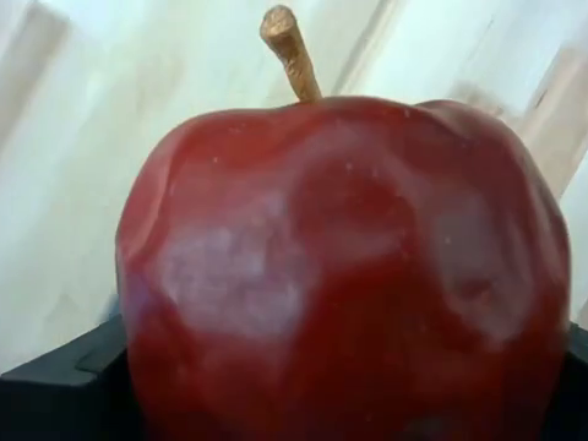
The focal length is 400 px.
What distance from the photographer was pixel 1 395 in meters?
0.037

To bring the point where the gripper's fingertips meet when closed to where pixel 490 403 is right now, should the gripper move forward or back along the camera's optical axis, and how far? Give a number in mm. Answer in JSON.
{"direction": "back", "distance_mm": 52}

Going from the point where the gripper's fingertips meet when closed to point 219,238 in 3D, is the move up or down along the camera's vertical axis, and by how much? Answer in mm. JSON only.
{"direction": "up", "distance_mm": 18}

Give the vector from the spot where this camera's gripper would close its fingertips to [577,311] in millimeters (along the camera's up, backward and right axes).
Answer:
(-33, -122, 158)

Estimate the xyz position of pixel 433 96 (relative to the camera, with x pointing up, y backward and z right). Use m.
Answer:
(0.070, -0.223, 0.078)

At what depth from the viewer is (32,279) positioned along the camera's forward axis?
21.5 cm

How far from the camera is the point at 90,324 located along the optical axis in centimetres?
21.8

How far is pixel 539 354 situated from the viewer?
61 millimetres

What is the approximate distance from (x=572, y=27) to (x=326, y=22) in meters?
0.141

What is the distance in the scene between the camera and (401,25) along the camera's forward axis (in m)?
0.221

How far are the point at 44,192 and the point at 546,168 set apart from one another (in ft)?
0.926

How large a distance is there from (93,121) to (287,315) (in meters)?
0.206

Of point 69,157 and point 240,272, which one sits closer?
point 240,272

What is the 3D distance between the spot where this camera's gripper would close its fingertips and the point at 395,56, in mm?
165

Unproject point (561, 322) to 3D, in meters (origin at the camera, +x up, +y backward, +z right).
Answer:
(-0.017, -0.065, 0.044)

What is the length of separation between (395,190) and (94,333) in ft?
0.189

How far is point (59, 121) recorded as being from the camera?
213 millimetres

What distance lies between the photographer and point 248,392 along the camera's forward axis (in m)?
0.054

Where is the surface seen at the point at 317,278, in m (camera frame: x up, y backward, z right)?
(-0.008, -0.052, 0.003)

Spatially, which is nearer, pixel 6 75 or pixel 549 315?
pixel 549 315

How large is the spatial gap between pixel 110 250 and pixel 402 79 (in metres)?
0.188

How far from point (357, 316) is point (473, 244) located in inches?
0.82

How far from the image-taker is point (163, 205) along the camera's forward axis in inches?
2.43

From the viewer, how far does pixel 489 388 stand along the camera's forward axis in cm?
5.7

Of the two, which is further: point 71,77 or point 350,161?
point 71,77
